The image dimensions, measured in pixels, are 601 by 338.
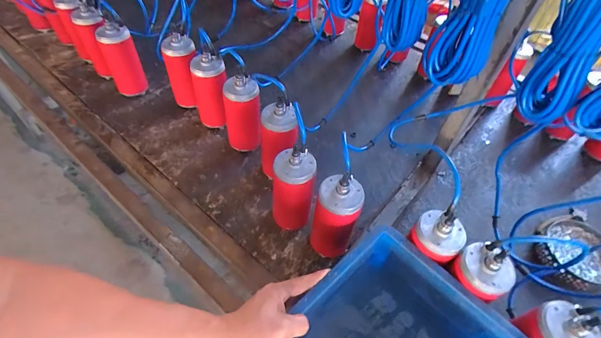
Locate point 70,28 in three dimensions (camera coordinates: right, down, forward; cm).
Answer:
(-58.3, -35.6, 84.2)

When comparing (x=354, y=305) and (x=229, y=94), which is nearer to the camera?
(x=354, y=305)

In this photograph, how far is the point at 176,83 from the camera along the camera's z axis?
2.628 feet

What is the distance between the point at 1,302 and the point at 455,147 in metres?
0.884

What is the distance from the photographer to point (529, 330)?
0.465m

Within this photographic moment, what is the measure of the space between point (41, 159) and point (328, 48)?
4.780 ft

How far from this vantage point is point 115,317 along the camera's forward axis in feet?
1.153

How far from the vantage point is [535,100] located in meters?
0.441

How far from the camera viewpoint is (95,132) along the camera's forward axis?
798 millimetres

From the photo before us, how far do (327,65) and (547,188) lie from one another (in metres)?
0.671

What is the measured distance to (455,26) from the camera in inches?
17.16

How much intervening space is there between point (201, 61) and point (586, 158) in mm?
976

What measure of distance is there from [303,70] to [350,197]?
59.3 cm

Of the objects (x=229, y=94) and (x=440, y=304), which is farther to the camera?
(x=229, y=94)

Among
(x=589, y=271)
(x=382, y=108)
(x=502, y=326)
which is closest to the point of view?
(x=502, y=326)

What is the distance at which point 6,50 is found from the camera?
969 mm

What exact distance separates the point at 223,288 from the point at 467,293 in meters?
0.403

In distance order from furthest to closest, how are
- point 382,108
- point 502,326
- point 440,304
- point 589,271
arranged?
point 382,108
point 589,271
point 440,304
point 502,326

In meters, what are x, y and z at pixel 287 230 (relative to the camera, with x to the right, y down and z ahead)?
(-0.026, 0.124, 0.671)

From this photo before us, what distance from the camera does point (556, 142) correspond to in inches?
35.02

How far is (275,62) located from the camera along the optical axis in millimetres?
1088

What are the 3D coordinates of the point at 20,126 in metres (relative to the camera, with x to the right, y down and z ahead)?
(-1.374, -0.206, 1.633)

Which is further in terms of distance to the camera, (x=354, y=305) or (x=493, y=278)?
(x=354, y=305)
